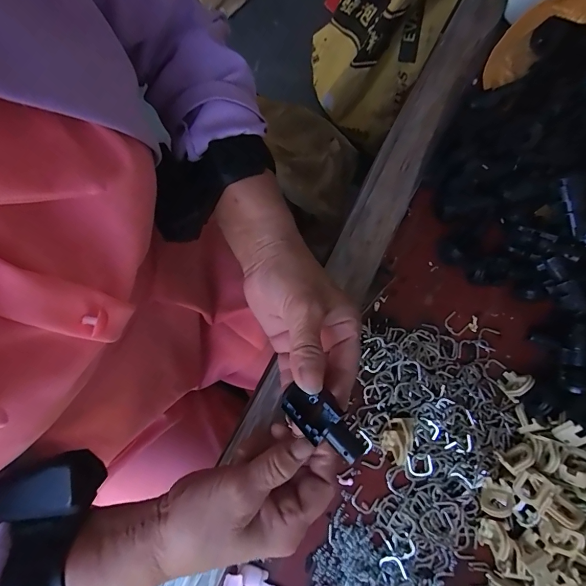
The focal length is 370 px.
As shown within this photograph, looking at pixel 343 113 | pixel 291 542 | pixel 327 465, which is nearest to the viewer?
pixel 291 542

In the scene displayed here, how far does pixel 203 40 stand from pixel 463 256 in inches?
10.13

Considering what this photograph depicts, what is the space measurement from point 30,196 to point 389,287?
26.6 cm

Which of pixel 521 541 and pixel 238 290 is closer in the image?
pixel 521 541

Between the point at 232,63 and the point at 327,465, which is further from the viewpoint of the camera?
the point at 232,63

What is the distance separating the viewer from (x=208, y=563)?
0.204 metres

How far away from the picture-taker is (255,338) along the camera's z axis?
1.377ft

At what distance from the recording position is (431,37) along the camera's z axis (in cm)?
88.5

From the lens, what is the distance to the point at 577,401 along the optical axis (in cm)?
28.4

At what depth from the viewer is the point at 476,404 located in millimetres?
310

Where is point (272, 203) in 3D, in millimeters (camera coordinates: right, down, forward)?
(-14, -60, 253)

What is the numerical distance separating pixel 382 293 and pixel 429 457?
138mm

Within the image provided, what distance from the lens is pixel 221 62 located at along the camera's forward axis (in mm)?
252

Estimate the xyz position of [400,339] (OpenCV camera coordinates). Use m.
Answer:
(0.091, 0.040, 0.319)

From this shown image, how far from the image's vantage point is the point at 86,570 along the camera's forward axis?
0.672 ft

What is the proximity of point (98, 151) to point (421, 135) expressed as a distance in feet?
0.942

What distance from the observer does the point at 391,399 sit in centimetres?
31.0

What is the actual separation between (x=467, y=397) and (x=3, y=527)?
333 millimetres

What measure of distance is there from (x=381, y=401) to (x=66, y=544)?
233 millimetres

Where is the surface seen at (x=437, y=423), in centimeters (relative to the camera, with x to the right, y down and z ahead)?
(11.7, 10.5, 30.2)

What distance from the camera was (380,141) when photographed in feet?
3.592

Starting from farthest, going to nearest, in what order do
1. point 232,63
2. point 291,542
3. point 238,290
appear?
point 238,290, point 232,63, point 291,542
